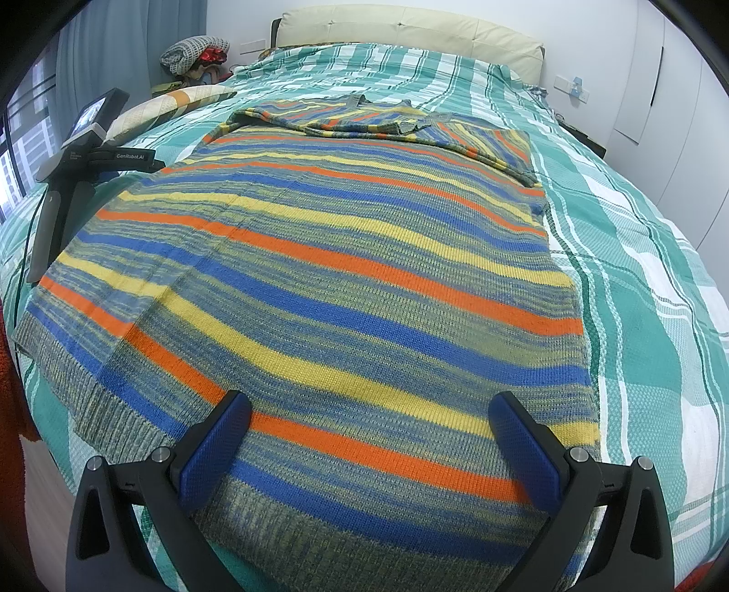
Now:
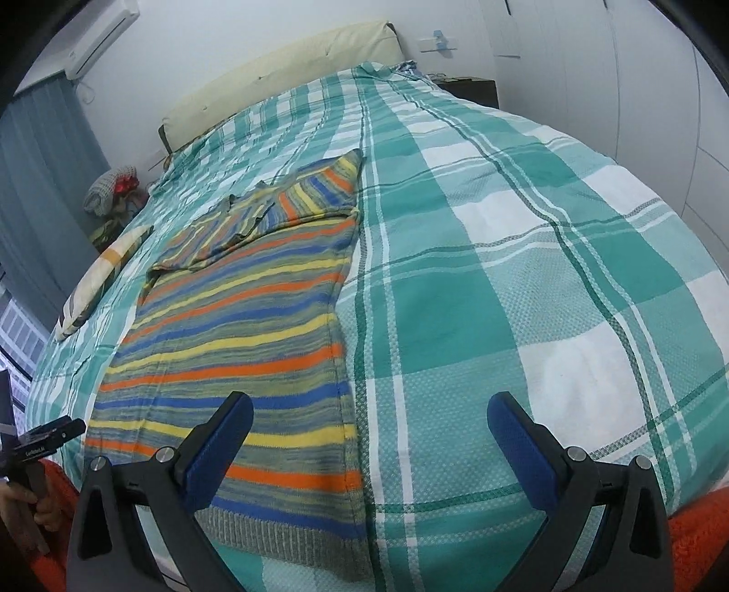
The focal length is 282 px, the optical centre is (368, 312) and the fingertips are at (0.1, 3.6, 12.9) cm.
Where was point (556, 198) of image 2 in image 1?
[684, 289]
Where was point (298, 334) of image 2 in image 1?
[526, 280]
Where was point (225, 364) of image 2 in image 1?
[392, 262]
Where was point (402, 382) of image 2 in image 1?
[625, 390]
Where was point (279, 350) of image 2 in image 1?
[500, 288]
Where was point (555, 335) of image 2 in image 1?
[691, 399]
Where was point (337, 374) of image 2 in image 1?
[582, 357]
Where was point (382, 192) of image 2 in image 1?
[554, 187]
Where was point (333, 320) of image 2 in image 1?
[569, 286]
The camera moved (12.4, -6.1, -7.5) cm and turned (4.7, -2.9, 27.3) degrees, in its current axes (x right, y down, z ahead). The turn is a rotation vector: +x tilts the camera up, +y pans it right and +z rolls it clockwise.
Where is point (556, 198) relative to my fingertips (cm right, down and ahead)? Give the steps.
In image 1: (684, 289)
Lens distortion: too large to triangulate
Depth ~ 21.7 cm
Right of the camera ~ 18.7 cm
Down from the camera ~ -11.3 cm
Offset = (right, down, depth) - fingertips = (18.7, -11.3, 21.7) - (0.1, 3.6, 12.9) = (18.6, -14.9, 8.8) cm
Between the fingers? no
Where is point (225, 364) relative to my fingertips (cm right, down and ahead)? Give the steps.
In image 1: (392, 262)
Lens distortion: too large to triangulate
Depth ~ 20.4 cm
Right of the camera ~ -11.6 cm
Down from the camera ~ 4.2 cm
Offset = (right, down, depth) - fingertips = (-11.6, 4.2, 20.4) - (0.1, 3.6, 12.9) = (-11.7, 0.6, 7.5) cm
Between the fingers? no
